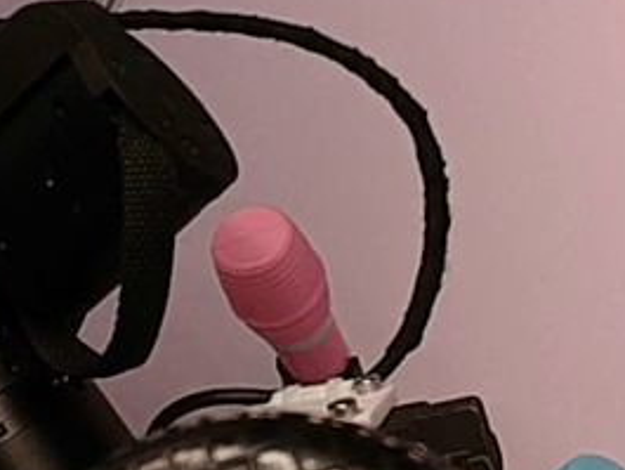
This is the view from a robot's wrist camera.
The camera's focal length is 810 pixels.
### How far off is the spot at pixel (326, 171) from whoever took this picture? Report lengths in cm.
approx. 74.2 centimeters

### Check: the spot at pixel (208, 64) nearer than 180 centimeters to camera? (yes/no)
yes

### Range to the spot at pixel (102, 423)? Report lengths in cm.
approx. 21.2 centimeters

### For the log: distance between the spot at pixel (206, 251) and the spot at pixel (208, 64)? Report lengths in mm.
approx. 196 millimeters

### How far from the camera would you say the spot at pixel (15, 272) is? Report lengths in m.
approx. 0.191 meters

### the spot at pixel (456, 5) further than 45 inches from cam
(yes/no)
no

